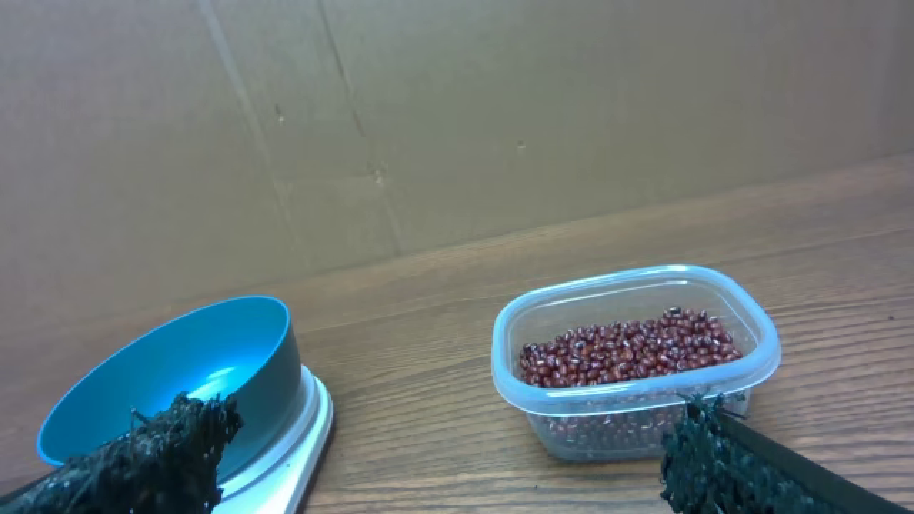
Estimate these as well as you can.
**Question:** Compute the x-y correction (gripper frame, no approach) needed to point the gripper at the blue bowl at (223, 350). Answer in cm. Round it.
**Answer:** left by 20cm, then down by 17cm

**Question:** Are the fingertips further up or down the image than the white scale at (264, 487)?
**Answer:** up

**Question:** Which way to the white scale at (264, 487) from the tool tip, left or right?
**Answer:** left

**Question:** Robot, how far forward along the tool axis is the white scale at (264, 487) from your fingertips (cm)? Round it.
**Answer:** 14cm

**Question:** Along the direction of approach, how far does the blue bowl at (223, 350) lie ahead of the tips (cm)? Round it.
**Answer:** 26cm

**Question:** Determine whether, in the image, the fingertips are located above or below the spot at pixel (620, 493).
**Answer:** above

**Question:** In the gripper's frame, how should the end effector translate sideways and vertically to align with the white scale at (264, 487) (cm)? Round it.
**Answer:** left by 13cm, then down by 20cm

